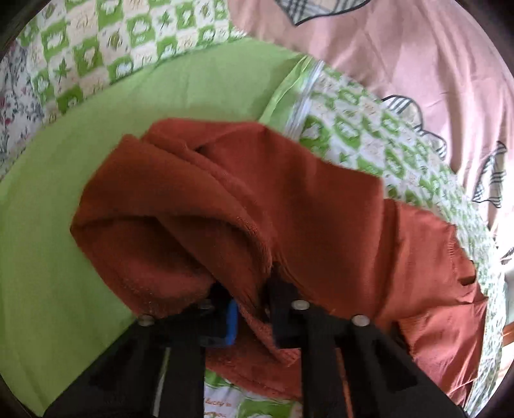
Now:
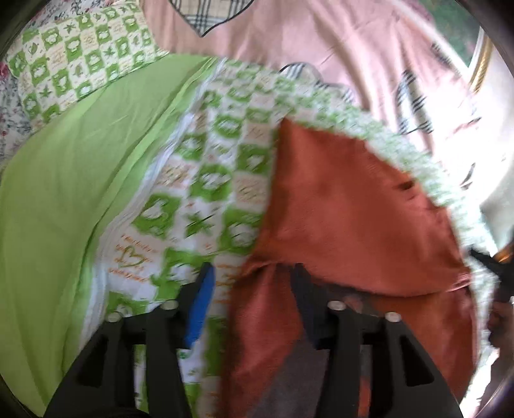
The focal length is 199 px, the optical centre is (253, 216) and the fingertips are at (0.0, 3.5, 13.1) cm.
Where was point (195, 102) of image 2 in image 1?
[291, 129]
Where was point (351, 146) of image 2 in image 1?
[446, 239]
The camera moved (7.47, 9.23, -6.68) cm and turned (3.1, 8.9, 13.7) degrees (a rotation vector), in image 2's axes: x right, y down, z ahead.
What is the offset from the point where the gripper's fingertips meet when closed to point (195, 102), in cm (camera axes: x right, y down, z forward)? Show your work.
Match in image 1: (291, 129)
Lens distortion: too large to triangulate
Estimated depth ≈ 24.1 cm
Right of the camera ≈ -8.2 cm
Down from the camera ≈ -16.3 cm
Offset = (right, down, depth) - fingertips = (-8.2, -16.3, 24.1) - (0.0, 3.5, 13.1) = (-8.2, -19.8, 11.0) cm
Would closing now pinch that exact spot? no
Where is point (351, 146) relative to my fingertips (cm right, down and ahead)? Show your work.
Match in image 1: (446, 239)
Lens distortion: significant, but it mostly cancels in the depth
With the camera's turn undone = (446, 239) rotated by (-3.1, -8.9, -13.7) degrees = (395, 209)
Disparity in y = 209 - 146 = 63 px
Pixels from centre = 209 - 216 = -7 px
Depth = (focal length · move down - pixels from centre · move ahead) / disparity = (199 · 9.23 - (-7) · (-6.68)) / 63 = (1836.77 - 46.76) / 63 = 1790.01 / 63 = 28.4 cm
Right of the camera ≈ 16.3 cm
Down from the camera ≈ -11.5 cm
Offset = (right, down, depth) - fingertips = (16.3, -11.5, 28.4) - (0.0, 3.5, 13.1) = (16.3, -15.0, 15.3) cm
Would closing now pinch that exact spot? no
